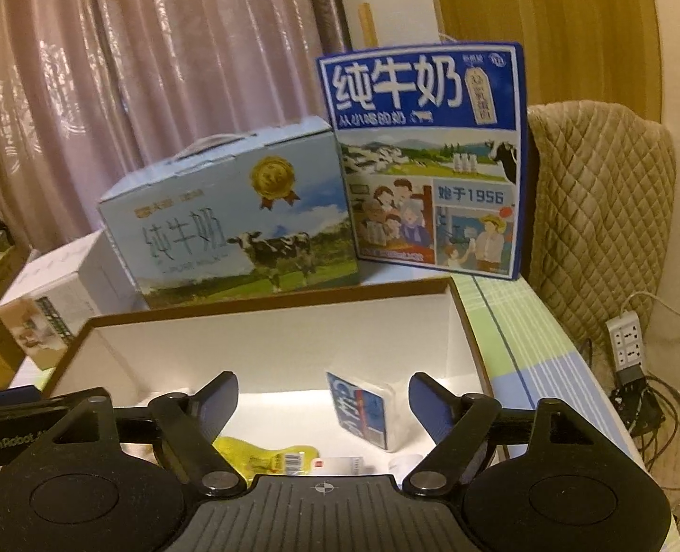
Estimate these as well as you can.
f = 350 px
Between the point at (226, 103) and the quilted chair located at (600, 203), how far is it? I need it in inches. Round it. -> Approximately 47 inches.
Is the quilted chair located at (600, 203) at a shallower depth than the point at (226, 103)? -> Yes.
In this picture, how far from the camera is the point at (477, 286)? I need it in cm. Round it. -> Approximately 41 centimeters.
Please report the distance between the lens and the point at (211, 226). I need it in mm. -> Approximately 366 millimeters.
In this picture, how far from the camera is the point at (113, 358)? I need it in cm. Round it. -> Approximately 31 centimeters.
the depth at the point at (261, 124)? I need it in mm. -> Approximately 1182 millimeters.
